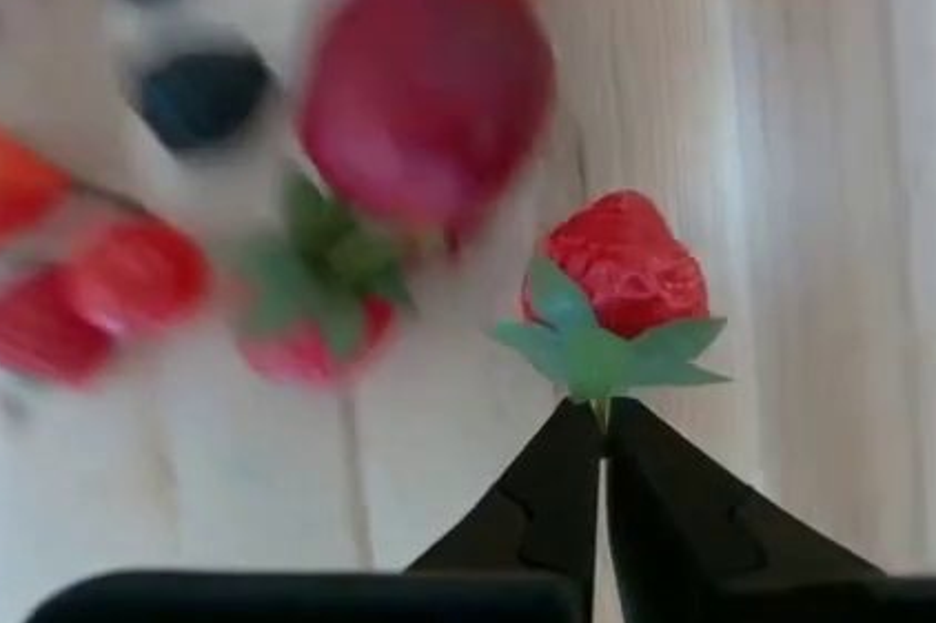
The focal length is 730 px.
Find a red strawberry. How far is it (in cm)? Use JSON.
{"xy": [27, 331], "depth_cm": 14.4}
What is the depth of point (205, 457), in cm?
16.2
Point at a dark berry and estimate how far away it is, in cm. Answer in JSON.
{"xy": [205, 89], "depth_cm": 14.0}
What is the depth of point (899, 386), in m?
0.16
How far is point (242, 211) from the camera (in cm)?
15.8
